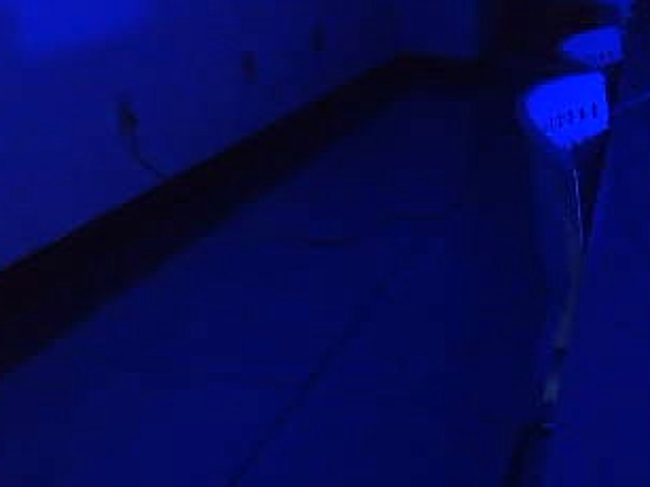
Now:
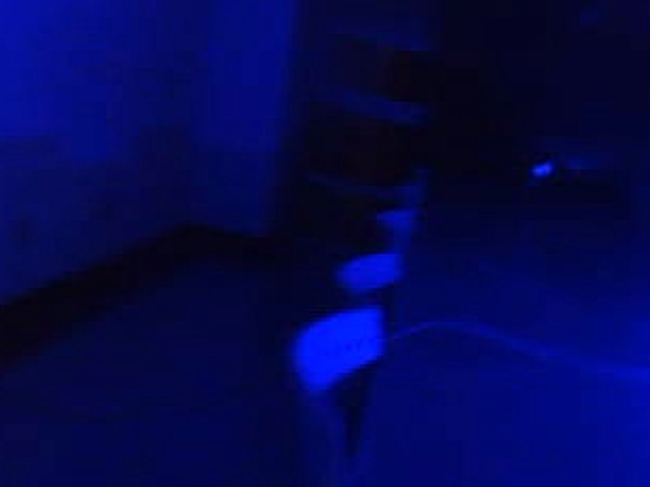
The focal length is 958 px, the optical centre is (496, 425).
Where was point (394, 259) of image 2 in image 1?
[618, 36]
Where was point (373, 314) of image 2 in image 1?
[602, 79]
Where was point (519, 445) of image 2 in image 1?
out of view
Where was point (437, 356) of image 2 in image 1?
out of view
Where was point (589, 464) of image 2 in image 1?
out of view
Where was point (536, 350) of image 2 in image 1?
out of view
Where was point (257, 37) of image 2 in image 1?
out of view
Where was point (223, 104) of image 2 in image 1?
out of view
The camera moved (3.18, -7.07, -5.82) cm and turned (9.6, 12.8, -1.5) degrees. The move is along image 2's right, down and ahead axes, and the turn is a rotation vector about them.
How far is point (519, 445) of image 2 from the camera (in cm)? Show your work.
Same point in image 1: out of view, so can't triangulate
Estimated depth ≈ 105.6 cm
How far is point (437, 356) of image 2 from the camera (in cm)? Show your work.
Same point in image 1: out of view, so can't triangulate
Estimated depth ≈ 137.1 cm
